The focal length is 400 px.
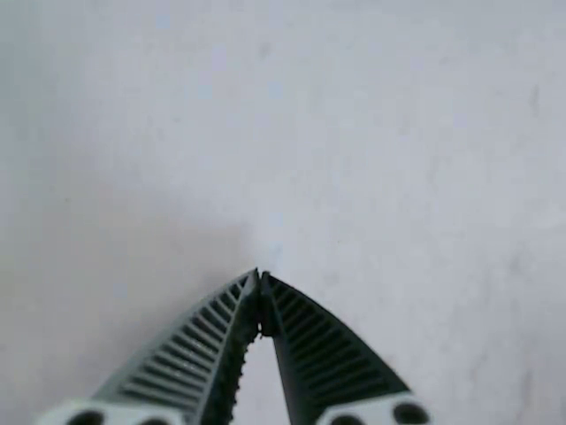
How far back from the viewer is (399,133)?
16.4cm

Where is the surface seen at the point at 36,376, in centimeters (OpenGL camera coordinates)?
(-8.4, -5.5, -13.6)

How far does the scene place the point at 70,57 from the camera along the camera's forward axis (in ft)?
0.522

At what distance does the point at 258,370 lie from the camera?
141 mm

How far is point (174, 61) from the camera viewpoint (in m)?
0.162

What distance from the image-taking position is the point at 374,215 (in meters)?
0.156

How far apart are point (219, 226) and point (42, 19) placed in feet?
0.367

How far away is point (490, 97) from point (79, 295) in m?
0.181

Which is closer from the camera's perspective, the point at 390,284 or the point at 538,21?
the point at 390,284

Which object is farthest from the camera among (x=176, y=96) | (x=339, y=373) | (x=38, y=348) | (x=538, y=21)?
(x=538, y=21)

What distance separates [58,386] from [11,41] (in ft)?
0.437

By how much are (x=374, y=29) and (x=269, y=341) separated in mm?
135

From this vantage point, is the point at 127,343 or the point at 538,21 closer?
the point at 127,343

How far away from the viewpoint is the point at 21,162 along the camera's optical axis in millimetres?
150

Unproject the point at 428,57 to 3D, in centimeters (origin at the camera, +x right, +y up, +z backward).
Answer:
(6.2, 6.7, -17.2)

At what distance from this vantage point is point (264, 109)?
16.1 cm

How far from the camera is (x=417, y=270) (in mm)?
153

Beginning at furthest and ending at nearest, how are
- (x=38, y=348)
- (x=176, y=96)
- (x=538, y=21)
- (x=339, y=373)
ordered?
(x=538, y=21) → (x=176, y=96) → (x=38, y=348) → (x=339, y=373)

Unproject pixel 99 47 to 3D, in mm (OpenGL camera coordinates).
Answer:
(-74, 67, -161)

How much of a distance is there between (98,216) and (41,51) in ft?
0.235

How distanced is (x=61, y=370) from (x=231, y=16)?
150 millimetres

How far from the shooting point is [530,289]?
15.6 cm
